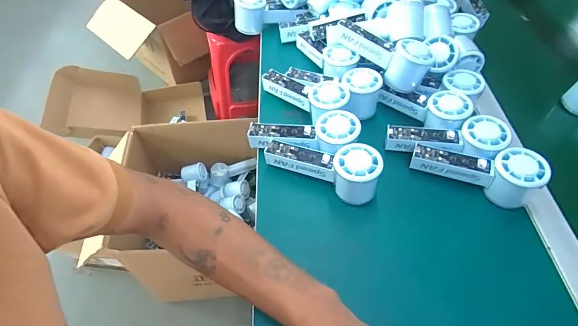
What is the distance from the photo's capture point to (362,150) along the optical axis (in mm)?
409

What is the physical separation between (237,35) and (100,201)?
3.177 ft

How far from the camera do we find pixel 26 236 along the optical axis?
0.246m

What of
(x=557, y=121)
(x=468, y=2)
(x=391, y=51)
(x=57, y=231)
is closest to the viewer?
(x=57, y=231)

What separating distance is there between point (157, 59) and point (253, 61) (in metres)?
0.464

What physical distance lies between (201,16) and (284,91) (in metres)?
0.730

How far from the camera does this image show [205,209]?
0.366 meters

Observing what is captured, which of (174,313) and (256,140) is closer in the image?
(256,140)

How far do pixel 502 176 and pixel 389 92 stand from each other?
0.196 metres

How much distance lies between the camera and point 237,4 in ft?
2.021

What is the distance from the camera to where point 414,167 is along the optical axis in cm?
45.9

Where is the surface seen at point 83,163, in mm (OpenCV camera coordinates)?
(-181, 0, 295)

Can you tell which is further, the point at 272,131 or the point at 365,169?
the point at 272,131

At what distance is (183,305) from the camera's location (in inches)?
40.97

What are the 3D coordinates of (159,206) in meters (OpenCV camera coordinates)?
(-0.138, 0.047, 0.357)

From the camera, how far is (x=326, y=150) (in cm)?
43.8

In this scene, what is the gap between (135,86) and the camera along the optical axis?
142.5cm

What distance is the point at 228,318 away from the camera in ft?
3.275

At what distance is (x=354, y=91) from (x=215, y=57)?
966 millimetres

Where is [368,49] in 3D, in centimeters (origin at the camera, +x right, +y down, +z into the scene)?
(12.0, -17.1, 50.6)

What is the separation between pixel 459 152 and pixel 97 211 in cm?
42.1

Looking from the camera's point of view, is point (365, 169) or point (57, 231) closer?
point (57, 231)

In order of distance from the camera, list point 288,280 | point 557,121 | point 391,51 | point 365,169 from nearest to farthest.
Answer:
point 288,280 < point 365,169 < point 391,51 < point 557,121
